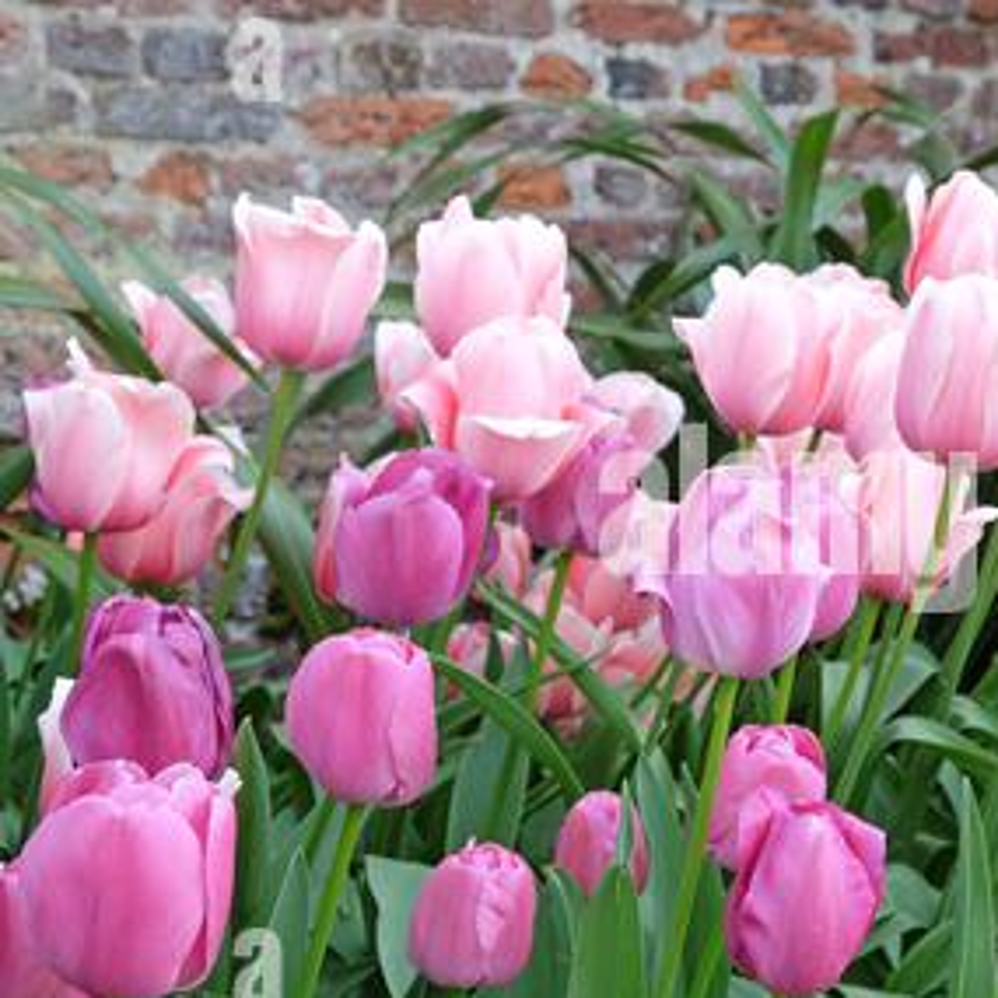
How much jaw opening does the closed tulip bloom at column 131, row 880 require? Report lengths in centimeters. About 6.5 centimeters, judging by the image.
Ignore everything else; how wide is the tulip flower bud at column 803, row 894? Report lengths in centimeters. Close to 4.9 centimeters.
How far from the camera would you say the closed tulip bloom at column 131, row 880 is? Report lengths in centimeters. 120.5 centimeters from the camera.
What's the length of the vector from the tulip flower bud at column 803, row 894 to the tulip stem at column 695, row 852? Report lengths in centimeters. Close to 6.6 centimeters.
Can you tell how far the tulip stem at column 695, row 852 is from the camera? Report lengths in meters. I'd estimate 1.352 meters.
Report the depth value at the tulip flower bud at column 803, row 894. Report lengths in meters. Depth: 1.299 meters.
